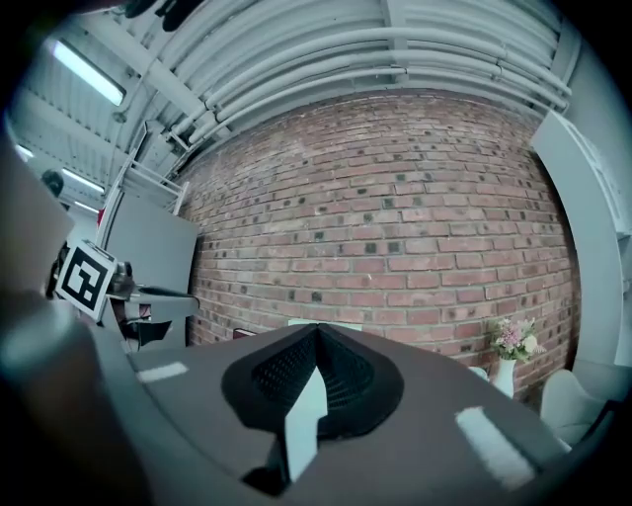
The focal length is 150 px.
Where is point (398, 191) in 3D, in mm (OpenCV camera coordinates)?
(314, -231, 516)

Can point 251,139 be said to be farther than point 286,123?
Yes

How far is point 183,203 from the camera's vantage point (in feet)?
3.899

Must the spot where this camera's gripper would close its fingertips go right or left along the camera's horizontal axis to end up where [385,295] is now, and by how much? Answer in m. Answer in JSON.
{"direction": "right", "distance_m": 0.230}

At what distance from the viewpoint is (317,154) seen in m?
0.696

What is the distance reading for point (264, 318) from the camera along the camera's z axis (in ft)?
1.886

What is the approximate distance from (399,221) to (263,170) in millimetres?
798

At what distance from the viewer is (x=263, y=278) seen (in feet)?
2.043

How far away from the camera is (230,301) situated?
0.656m

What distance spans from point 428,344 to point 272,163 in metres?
1.122

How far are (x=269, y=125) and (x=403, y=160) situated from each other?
109.4 centimetres

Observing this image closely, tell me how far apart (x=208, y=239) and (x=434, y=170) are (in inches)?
49.90

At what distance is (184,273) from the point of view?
692mm

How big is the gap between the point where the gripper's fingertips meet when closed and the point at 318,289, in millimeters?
435

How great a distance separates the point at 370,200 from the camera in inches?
21.45

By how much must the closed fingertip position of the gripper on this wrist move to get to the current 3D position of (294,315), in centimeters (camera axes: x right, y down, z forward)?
(-8.1, 19.6, 43.0)

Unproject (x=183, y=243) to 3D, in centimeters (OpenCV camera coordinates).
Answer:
(-78.5, -4.0, 69.3)

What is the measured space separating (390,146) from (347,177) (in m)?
0.271

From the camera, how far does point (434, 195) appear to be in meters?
0.466

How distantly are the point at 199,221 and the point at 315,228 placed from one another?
3.109 feet

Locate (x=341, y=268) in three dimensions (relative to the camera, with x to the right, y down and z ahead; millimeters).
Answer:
(84, 64, 523)

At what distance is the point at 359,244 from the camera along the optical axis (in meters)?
0.521

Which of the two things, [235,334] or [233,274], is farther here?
[233,274]

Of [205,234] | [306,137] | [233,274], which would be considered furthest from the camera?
[205,234]

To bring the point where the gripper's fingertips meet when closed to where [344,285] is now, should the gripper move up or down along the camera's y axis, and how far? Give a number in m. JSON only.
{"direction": "down", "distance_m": 0.068}

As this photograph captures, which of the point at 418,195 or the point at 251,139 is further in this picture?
the point at 251,139

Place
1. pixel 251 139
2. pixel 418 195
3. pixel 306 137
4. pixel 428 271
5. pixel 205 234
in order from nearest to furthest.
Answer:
pixel 428 271
pixel 418 195
pixel 306 137
pixel 205 234
pixel 251 139
